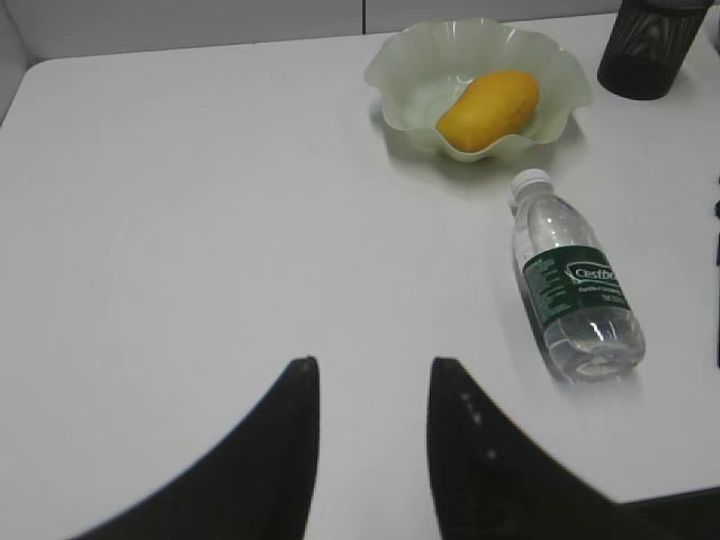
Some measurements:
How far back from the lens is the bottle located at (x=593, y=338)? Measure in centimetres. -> Its depth is about 35.5 centimetres.
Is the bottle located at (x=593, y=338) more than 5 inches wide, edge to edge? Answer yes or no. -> No.
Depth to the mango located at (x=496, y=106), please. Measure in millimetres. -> 502 millimetres from the camera.
